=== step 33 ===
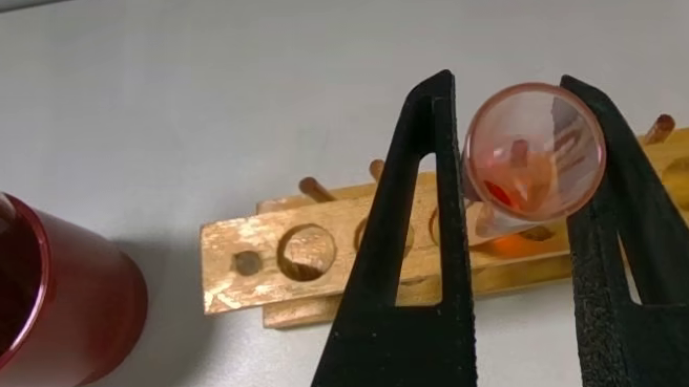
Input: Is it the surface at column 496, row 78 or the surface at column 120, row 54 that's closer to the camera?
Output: surface at column 496, row 78
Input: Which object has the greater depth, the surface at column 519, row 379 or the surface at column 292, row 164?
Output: surface at column 292, row 164
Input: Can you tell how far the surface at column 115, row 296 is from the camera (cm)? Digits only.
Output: 34.6
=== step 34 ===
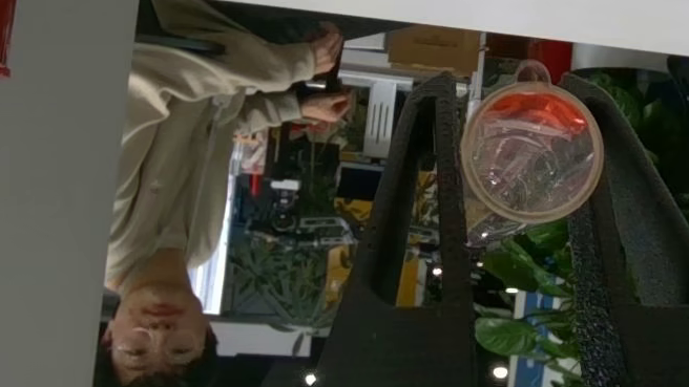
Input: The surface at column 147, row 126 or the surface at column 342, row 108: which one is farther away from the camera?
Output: surface at column 342, row 108
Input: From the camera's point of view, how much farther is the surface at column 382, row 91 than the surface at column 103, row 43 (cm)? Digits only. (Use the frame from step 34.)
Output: 215.9
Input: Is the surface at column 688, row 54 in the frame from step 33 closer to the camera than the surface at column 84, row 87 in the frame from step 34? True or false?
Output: True.
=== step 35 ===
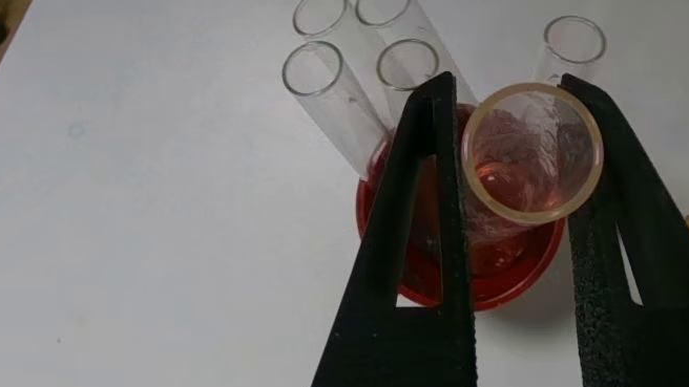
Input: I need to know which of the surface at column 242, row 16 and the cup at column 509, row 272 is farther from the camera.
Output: surface at column 242, row 16
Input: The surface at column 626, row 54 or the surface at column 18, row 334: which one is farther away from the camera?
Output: surface at column 18, row 334
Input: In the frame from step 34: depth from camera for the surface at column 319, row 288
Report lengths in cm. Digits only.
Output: 389.0
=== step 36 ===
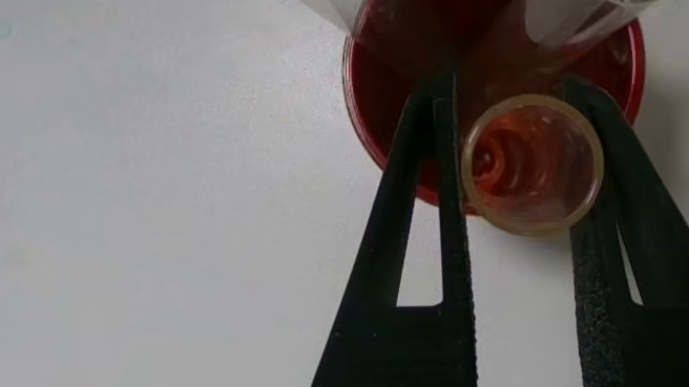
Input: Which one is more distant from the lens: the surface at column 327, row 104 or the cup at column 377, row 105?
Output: surface at column 327, row 104
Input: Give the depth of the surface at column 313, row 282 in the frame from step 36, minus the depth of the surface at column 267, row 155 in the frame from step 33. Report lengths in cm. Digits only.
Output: -10.3
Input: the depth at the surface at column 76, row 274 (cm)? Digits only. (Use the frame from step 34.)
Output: 85.9
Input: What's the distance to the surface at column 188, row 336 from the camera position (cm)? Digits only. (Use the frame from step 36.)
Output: 30.3
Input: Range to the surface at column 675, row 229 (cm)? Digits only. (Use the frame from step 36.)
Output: 8.7
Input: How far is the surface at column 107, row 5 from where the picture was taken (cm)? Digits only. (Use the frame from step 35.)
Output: 42.2
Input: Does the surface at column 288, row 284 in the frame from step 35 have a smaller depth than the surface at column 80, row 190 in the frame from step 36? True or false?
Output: False.
